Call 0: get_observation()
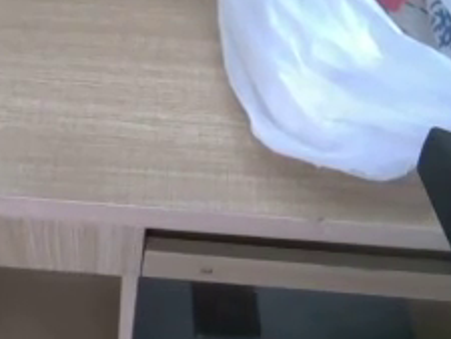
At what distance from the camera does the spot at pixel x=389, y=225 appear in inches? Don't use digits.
nineteen inches

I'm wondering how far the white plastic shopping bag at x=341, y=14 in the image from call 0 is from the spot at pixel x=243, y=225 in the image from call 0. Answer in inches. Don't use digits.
six inches

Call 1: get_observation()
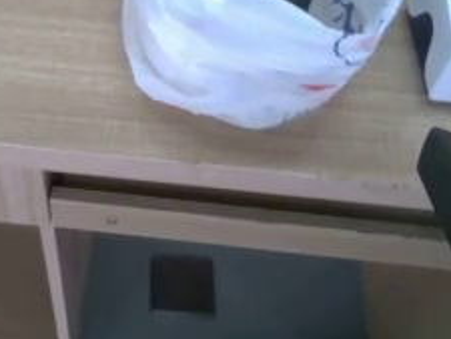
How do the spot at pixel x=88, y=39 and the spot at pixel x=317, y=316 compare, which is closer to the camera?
the spot at pixel x=88, y=39

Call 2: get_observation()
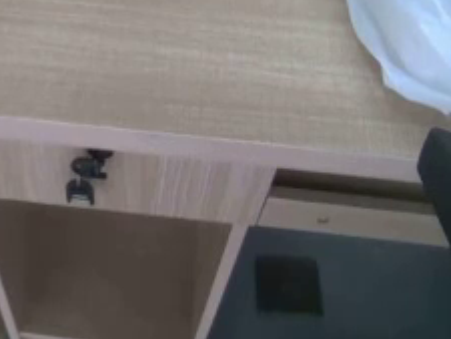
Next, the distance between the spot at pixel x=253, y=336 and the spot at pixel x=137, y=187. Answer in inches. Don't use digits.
twenty-six inches

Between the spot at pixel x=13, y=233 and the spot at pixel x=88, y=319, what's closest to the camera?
the spot at pixel x=13, y=233

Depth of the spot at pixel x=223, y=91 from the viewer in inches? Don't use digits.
twenty-one inches

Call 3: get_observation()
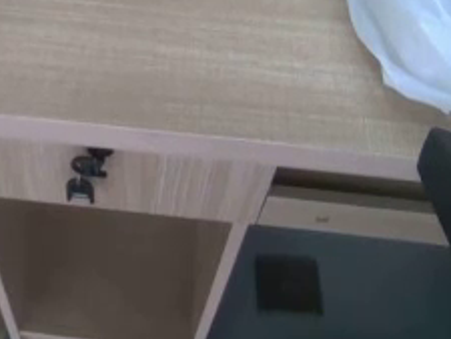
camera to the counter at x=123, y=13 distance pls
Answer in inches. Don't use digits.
twenty-two inches

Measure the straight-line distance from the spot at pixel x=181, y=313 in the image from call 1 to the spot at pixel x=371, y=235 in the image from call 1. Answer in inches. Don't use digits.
twenty-five inches

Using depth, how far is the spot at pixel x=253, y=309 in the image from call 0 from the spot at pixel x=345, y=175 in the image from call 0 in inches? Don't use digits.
twenty-nine inches

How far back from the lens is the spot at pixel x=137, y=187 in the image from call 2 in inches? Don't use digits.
twenty-two inches

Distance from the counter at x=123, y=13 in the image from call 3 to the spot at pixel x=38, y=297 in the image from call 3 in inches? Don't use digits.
twenty-three inches

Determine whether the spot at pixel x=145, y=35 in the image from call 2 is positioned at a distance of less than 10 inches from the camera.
no

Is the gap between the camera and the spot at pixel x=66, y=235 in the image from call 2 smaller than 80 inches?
yes

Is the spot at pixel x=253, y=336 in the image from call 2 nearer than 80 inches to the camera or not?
yes

